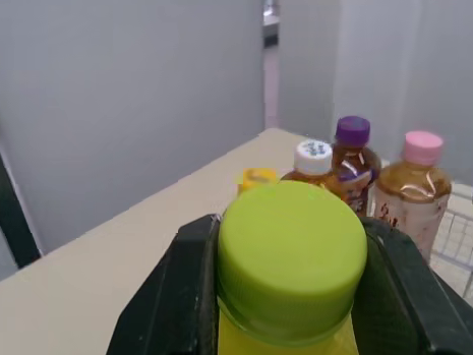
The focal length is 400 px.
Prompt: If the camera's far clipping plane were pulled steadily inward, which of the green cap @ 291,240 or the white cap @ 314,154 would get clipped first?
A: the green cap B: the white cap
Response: B

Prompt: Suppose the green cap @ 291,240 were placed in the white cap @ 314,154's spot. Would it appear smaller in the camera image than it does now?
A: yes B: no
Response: A

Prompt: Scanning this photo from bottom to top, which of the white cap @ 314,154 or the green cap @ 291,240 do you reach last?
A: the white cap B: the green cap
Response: A

